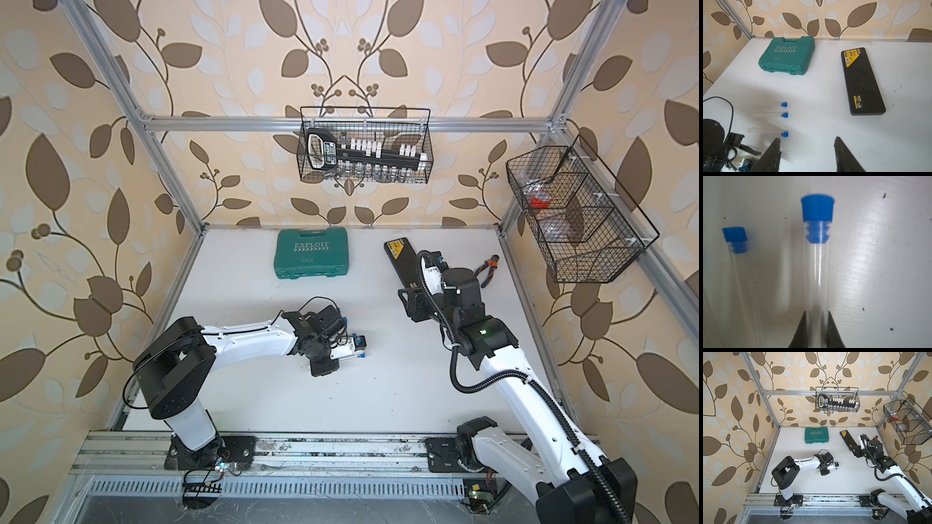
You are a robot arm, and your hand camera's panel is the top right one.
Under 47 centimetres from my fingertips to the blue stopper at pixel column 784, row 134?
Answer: Yes
